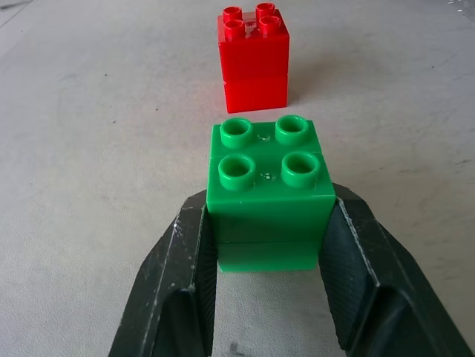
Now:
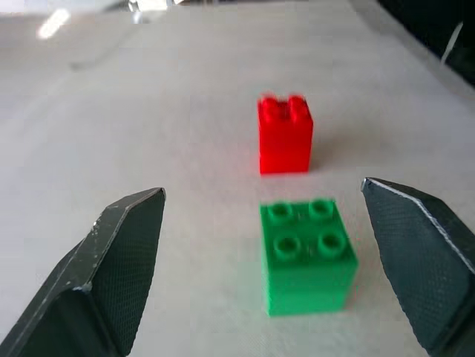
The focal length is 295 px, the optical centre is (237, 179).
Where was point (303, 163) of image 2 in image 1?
[280, 94]
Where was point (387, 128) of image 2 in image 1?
[380, 49]
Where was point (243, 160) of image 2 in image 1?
[207, 96]
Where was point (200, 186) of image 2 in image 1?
[153, 130]
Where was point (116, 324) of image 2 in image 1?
on the gripper
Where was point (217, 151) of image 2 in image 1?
[176, 89]
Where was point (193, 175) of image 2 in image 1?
[145, 119]
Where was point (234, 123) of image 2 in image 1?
[196, 57]
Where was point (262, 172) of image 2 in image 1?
[229, 107]
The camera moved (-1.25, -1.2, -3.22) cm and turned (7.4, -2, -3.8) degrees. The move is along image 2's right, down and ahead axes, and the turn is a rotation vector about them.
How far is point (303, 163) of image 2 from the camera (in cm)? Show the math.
In image 1: (280, 94)
Lens distortion: small
With the camera's turn undone = (280, 94) rotated by (-7.4, 2, 3.8) degrees = (293, 137)
Disparity in y = 137 - 163 = -26 px
Pixels from centre = 137 - 179 = -42 px
Depth = (focal length * move down - pixels from centre * move ahead) / disparity = (295 * (-1.2) - (-42) * (-3.22)) / (-26) = (-354 - 135.24) / (-26) = -489.24 / (-26) = 18.8 cm
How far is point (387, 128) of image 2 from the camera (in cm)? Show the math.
In image 1: (380, 49)
Lens distortion: small
With the camera's turn undone = (380, 49) rotated by (-7.4, 2, 3.8) degrees = (393, 100)
Disparity in y = 100 - 128 = -28 px
Pixels from centre = 100 - 179 = -79 px
Depth = (focal length * move down - pixels from centre * move ahead) / disparity = (295 * (-1.2) - (-79) * (-3.22)) / (-28) = (-354 - 254.38) / (-28) = -608.38 / (-28) = 21.7 cm
